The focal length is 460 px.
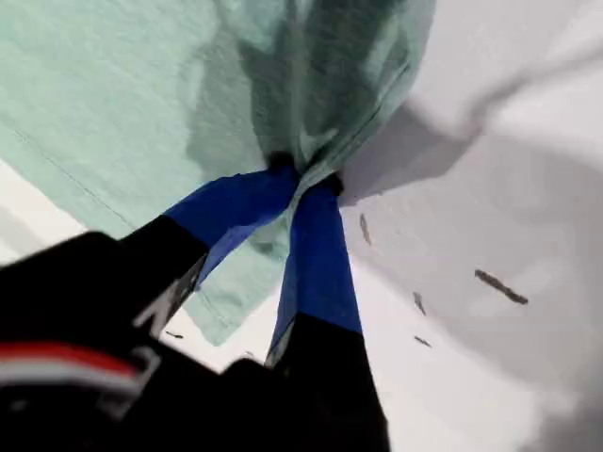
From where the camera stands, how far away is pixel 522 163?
4.09 inches

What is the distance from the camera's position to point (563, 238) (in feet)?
0.363

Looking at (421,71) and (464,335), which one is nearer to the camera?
(421,71)

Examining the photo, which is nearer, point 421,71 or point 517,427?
point 421,71

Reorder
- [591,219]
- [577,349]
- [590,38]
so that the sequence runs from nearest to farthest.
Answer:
[590,38] → [591,219] → [577,349]

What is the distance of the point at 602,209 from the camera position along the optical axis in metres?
0.102

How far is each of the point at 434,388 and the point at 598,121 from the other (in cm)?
11.1

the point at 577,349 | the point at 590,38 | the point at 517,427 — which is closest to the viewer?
the point at 590,38

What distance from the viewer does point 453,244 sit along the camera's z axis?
4.97 inches

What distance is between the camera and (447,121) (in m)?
0.106

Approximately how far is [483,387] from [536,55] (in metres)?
0.112

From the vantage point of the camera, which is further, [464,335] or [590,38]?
[464,335]

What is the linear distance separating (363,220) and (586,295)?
0.196 ft

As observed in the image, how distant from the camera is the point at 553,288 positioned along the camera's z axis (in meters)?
0.121

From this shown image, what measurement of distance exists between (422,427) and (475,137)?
0.131m

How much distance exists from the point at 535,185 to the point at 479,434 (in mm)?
112

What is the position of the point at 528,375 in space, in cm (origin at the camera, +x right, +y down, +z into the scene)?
(7.1, 4.7, 14.5)

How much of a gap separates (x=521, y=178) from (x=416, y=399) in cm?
10.5

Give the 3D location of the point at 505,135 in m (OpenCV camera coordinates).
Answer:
(0.045, -0.020, 0.102)

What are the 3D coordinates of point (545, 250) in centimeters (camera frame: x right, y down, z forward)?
(6.1, 0.6, 11.5)

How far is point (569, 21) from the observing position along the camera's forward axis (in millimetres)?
85

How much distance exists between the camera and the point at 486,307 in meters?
0.135

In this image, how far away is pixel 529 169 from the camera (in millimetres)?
104
